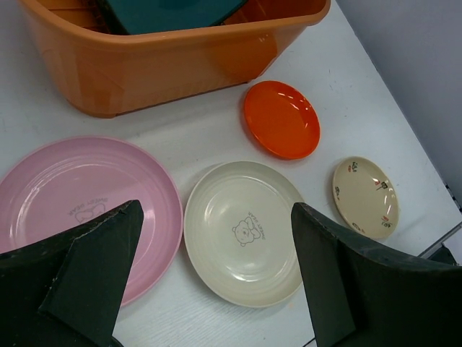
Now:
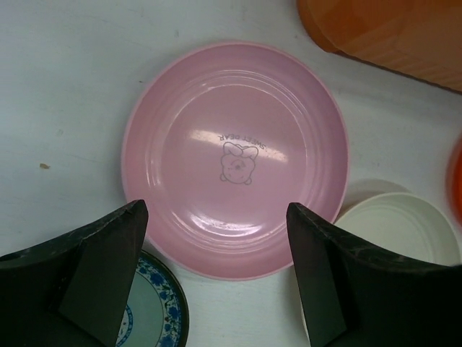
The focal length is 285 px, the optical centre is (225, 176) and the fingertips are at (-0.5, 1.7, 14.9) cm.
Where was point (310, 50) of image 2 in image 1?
[101, 123]
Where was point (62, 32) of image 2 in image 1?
out of view
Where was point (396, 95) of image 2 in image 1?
[178, 113]
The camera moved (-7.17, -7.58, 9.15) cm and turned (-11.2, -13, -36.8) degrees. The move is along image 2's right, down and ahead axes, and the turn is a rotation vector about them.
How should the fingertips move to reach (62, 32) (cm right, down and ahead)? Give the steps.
Match in image 1: out of view, so can't triangulate
Depth by eye: about 21.6 cm
Right of the camera: about -12.6 cm
Down from the camera: about -11.1 cm
Offset = (right, down, depth) - fingertips = (-12.6, -11.1, 21.6) - (-0.5, 1.7, 14.9) = (-12.1, -12.8, 6.7) cm
Would closing now pinch that exact spot? no
